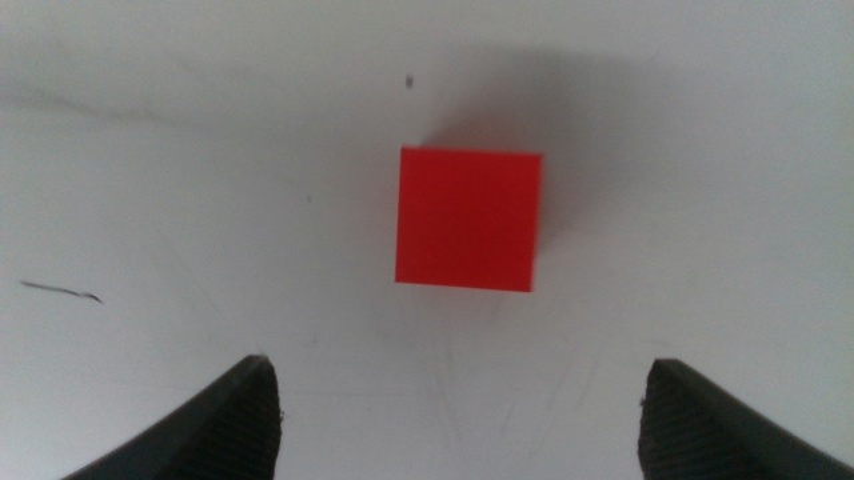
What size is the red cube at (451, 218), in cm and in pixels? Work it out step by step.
True span ≈ 4.9 cm
Endpoints: (399, 215), (537, 223)
Apparent span = √((537 - 399)² + (223 - 215)²) = 138 px
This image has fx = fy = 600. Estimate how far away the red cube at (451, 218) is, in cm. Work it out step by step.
Distance from the camera = focal length · true span / apparent span = 600 · 4.9 / 138 = 21.3 cm
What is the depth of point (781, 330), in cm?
25.5
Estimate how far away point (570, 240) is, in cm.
25.7
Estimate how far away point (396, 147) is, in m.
0.26
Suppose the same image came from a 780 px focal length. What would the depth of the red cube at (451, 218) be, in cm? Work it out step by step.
Distance from the camera = focal length · true span / apparent span = 780 · 4.9 / 138 = 27.7 cm
